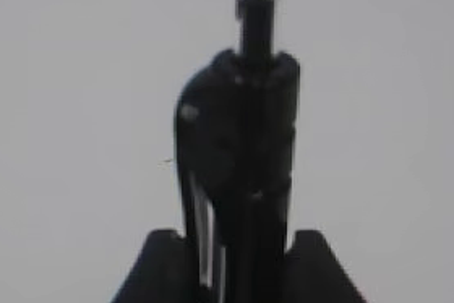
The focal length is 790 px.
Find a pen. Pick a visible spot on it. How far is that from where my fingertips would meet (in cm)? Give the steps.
Where the fingertips would meet: pixel (230, 254), depth ≈ 12.1 cm
Pen: pixel (237, 106), depth ≈ 10.1 cm
Ahead = object depth - fingertip depth = 10.1 - 12.1 = -2.0 cm
Right of the fingertips ≈ 0.1 cm
Down from the fingertips ≈ -2.3 cm
Total distance = √(ahead² + right² + down²) = √((-2.0)² + 0.1² + (-2.3)²) = 3.0 cm
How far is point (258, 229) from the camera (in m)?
0.109
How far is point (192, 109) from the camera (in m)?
0.103
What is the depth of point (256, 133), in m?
0.102
